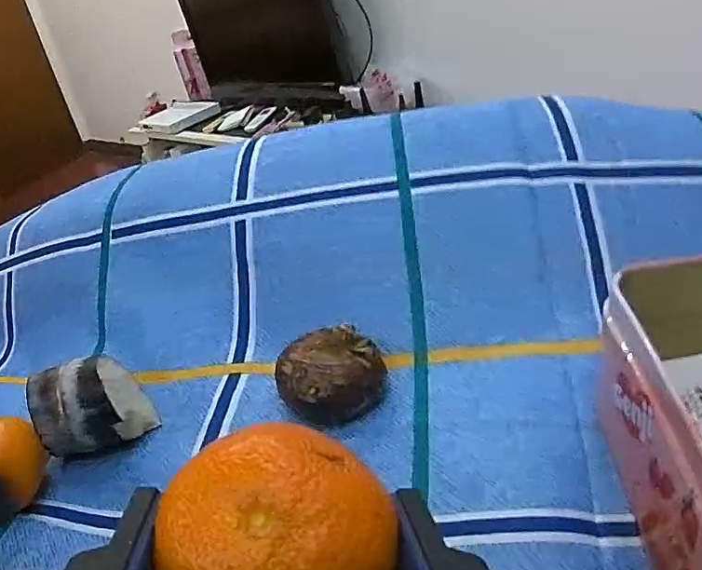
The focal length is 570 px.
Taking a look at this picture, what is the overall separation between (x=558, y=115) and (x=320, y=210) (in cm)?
12.3

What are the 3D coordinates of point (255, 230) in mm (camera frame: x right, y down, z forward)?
(-44, -26, 264)

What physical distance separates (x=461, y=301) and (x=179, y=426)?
12.4 cm

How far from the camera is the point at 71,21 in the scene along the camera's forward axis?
3208 millimetres

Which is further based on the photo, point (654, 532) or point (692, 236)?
point (692, 236)

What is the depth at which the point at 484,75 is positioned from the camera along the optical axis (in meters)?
1.43

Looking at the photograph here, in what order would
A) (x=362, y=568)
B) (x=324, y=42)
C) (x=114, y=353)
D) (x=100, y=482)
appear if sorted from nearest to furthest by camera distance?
(x=362, y=568) → (x=100, y=482) → (x=114, y=353) → (x=324, y=42)

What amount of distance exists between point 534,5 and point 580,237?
1.23 meters

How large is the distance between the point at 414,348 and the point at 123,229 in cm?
16.5

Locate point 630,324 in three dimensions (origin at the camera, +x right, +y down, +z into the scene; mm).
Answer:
(79, 9, 147)

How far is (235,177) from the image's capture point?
11.05 inches

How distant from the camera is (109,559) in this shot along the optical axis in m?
0.08

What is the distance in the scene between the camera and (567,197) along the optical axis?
0.23 meters

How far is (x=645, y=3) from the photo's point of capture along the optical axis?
1001 millimetres

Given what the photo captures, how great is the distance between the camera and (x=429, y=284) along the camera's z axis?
0.777 ft

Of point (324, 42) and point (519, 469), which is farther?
point (324, 42)

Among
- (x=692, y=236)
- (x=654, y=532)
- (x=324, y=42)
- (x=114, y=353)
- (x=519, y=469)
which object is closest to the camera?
(x=654, y=532)

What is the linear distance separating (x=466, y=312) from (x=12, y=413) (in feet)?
0.71

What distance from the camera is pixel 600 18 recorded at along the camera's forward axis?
3.612 feet

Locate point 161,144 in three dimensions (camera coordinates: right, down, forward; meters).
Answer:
(-0.779, -0.608, 2.274)

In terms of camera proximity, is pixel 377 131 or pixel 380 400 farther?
pixel 377 131

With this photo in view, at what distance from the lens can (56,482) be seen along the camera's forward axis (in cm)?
19.5

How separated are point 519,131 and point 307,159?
102 millimetres
